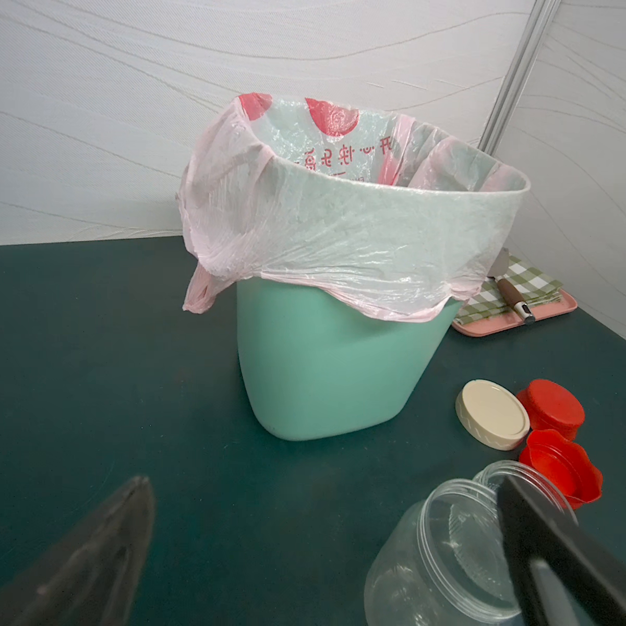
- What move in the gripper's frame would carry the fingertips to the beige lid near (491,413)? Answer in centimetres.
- Move the gripper 19 centimetres right, 20 centimetres down and 24 centimetres forward.
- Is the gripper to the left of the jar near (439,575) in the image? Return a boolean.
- true
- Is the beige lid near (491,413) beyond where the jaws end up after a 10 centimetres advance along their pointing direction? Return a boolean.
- true
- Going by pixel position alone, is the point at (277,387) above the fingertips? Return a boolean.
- True.
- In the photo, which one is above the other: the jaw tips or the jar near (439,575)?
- In the photo, the jaw tips are above the jar near (439,575).
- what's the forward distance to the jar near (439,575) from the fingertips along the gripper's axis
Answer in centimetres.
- Approximately 4 centimetres.
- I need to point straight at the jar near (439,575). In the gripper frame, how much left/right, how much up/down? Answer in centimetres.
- The sideways and vertical offset from the gripper's axis to the jar near (439,575) is 6 centimetres right and 12 centimetres down.
